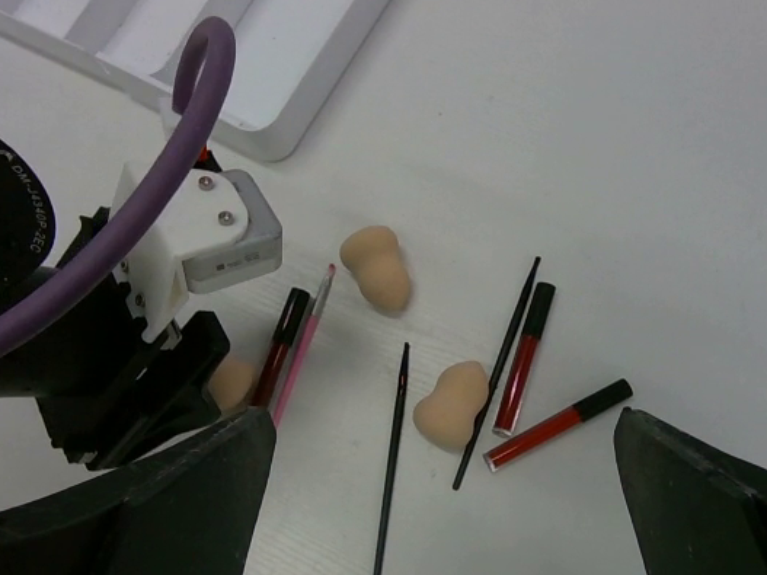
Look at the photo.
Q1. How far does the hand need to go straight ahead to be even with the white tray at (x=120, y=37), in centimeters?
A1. 36.6 centimeters

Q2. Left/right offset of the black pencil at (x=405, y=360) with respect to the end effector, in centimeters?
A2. Left by 2.4 centimeters

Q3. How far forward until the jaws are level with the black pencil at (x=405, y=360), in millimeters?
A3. 153 millimeters

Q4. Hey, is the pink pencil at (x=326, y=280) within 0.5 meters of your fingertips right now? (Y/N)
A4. Y

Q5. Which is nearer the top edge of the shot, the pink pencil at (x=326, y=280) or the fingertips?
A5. The pink pencil at (x=326, y=280)

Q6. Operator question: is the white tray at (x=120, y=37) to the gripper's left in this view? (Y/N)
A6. Y

